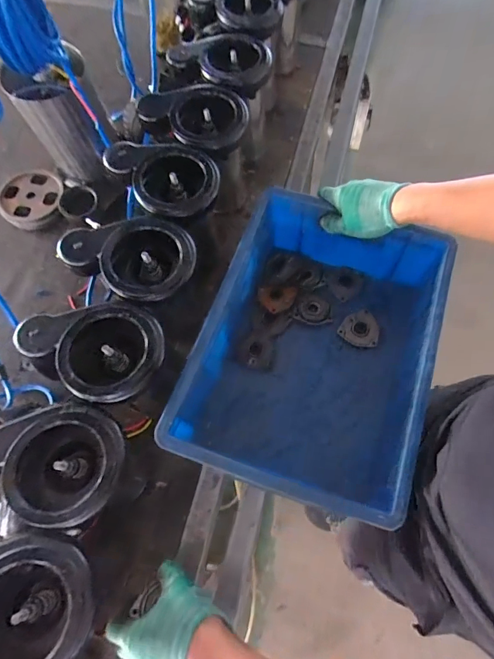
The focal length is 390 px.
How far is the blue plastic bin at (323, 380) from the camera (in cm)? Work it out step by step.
Edge pixels: (321, 198), (239, 480)
Actual span ~ 42.2 cm
Span in the image = sqrt((321 - 239)**2 + (480 - 198)**2) = 294 px
Distance = focal length * actual span / span in the image = 390 * 42.2 / 294 = 56.0 cm
